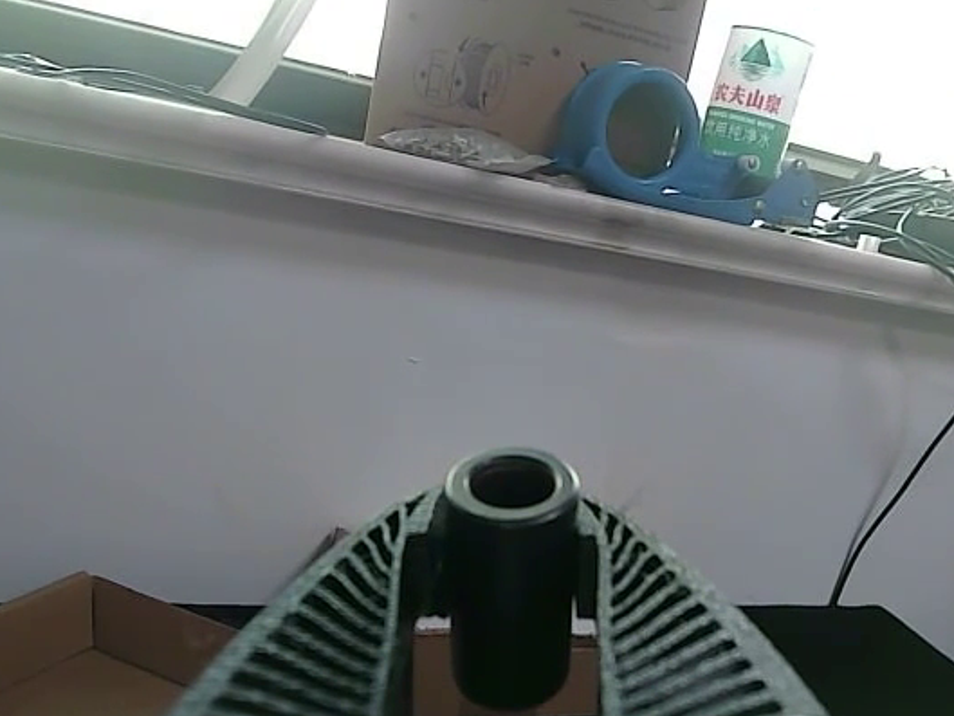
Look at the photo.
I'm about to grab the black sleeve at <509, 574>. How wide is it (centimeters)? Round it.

It's about 2 cm across.

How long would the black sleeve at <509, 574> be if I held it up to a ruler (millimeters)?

About 42 mm.

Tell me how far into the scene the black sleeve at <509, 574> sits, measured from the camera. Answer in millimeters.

121 mm, roughly.

